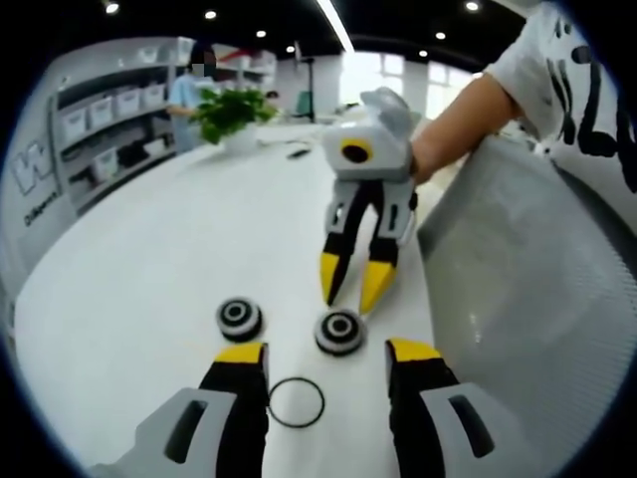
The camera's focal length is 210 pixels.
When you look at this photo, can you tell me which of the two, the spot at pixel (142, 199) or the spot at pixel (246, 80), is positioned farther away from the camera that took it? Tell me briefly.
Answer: The spot at pixel (246, 80) is further away.
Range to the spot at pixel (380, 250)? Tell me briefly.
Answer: 17.9 centimetres.
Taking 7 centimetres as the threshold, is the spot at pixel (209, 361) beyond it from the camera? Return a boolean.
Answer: true
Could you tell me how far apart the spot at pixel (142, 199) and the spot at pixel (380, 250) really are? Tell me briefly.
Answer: 68.4 centimetres or so.
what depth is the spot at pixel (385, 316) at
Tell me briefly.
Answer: Depth: 19.3 centimetres.
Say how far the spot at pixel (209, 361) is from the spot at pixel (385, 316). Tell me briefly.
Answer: Approximately 17.3 centimetres.
